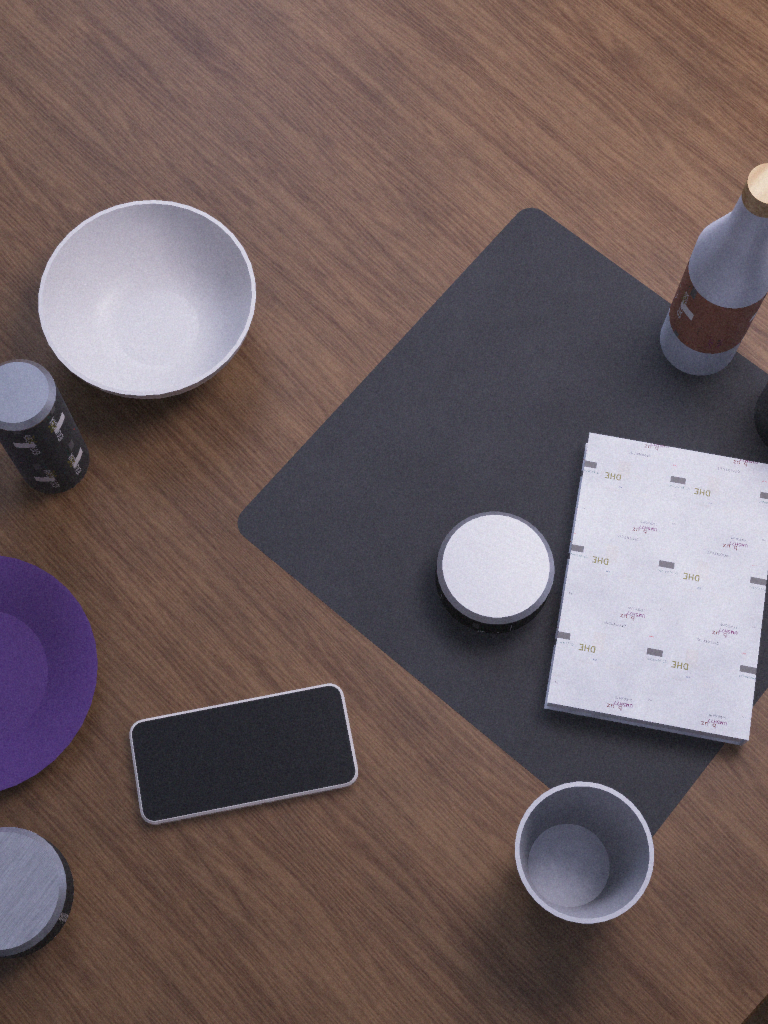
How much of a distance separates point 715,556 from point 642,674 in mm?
105

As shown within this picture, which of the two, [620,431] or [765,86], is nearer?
[620,431]

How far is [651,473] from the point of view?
3.670 feet

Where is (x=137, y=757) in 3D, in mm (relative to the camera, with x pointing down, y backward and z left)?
(173, -1062, 174)

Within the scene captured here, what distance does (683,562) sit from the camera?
3.597 feet

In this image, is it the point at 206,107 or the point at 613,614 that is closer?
the point at 613,614

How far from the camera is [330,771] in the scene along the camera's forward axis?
3.477 ft

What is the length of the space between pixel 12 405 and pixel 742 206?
0.501 metres

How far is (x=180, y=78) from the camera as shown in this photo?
4.120 ft

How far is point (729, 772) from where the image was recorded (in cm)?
106.9

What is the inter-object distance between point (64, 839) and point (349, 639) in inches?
9.64

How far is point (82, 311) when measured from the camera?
1167 millimetres

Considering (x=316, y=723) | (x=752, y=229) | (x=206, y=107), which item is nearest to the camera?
(x=752, y=229)

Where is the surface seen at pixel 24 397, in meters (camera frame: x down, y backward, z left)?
(-0.077, -1.016, 0.243)

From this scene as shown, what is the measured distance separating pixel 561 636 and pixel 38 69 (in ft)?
2.117

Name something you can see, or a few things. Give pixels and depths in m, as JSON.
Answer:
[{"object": "can", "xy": [39, 429], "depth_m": 1.022}]

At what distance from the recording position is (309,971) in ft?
3.359

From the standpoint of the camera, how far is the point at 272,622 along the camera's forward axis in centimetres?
110.3
